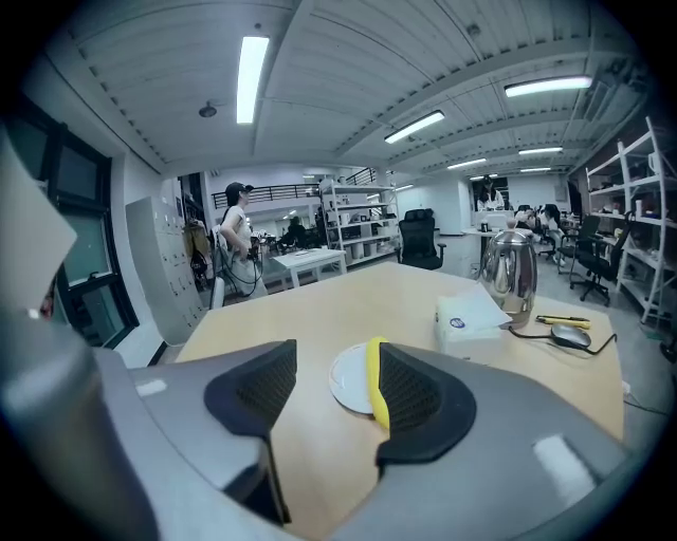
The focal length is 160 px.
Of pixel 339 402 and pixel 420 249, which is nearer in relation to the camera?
pixel 339 402

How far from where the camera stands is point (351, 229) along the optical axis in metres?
4.322

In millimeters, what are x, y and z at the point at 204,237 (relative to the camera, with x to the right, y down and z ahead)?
(-2933, -562, 2846)

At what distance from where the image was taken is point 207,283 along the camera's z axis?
9.160 ft

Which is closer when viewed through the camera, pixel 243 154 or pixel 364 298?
pixel 364 298

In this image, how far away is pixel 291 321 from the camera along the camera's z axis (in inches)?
18.43

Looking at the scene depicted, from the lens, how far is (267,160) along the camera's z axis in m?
2.778

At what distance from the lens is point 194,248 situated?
263.0 centimetres

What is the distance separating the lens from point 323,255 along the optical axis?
4.985 feet

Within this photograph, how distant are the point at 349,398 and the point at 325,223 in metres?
3.669

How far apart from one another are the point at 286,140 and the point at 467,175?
5.608 meters

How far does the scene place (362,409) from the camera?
0.177 meters

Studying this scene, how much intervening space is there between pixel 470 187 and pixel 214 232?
6.912m

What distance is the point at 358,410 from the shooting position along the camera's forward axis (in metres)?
0.176

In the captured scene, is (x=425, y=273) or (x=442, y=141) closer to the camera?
(x=425, y=273)

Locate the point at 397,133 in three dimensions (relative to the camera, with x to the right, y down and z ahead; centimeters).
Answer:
(99.3, -223.2, 221.6)

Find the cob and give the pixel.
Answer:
(374, 381)

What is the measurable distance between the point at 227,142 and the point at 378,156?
3667 mm
